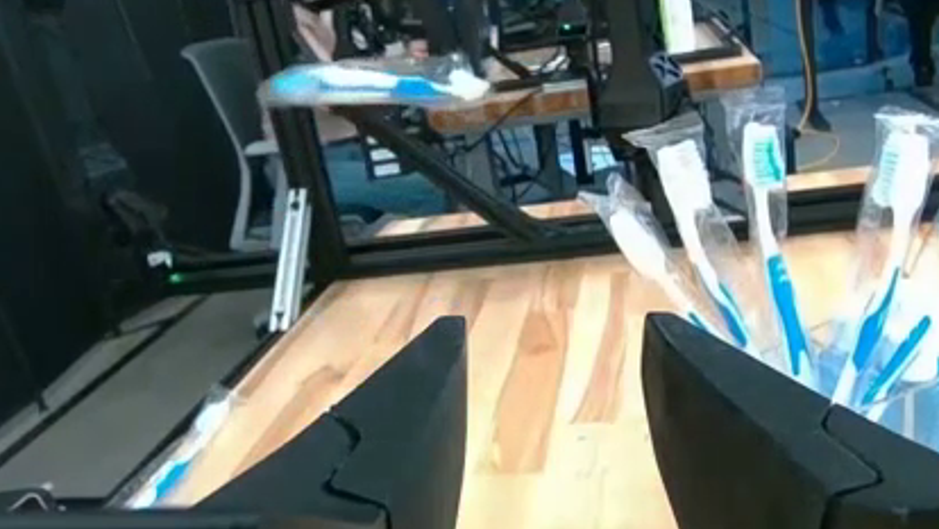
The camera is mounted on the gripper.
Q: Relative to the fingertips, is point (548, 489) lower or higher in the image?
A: lower
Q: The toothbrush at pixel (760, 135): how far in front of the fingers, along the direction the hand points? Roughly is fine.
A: 242mm
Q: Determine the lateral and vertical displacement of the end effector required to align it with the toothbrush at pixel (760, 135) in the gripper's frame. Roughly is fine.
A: 112mm to the right / 24mm down
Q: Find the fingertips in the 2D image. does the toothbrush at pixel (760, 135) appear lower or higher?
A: higher
